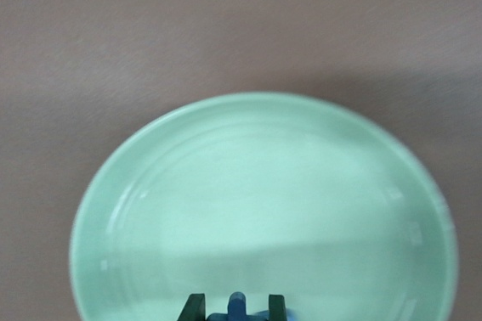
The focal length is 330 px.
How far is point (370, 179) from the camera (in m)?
0.169
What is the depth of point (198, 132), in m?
0.163
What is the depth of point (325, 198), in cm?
17.8
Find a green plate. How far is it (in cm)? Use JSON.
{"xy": [258, 194], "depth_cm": 18.0}
